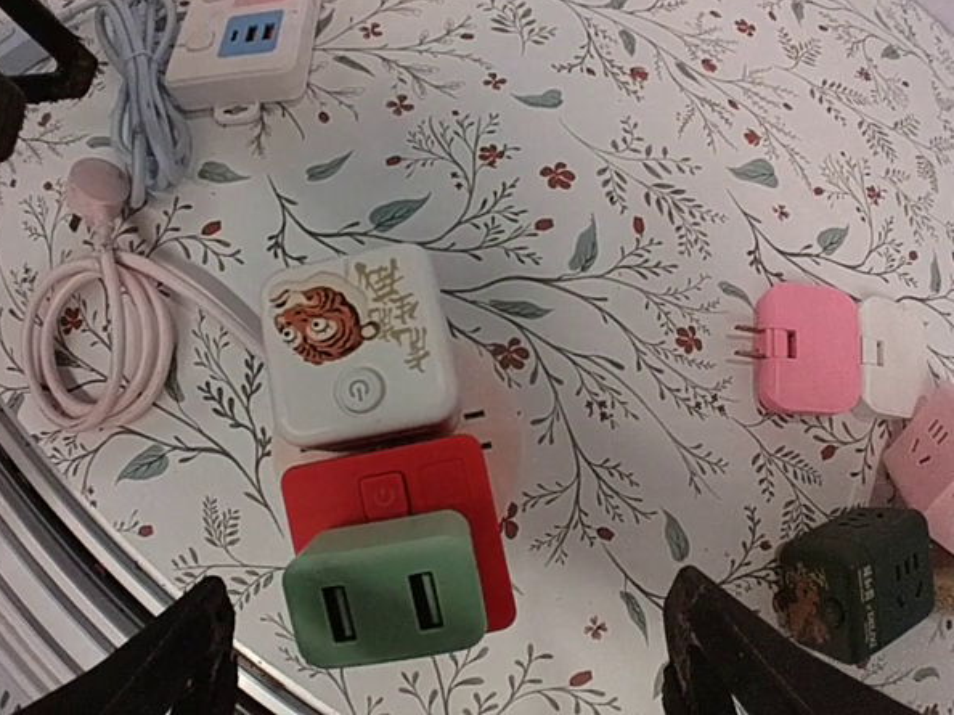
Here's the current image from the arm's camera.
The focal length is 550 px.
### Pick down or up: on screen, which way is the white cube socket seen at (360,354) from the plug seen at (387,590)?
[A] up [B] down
[A]

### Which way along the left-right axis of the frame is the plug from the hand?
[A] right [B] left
[B]

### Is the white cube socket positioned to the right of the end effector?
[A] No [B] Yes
[A]

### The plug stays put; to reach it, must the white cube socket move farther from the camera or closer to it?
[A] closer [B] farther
[A]

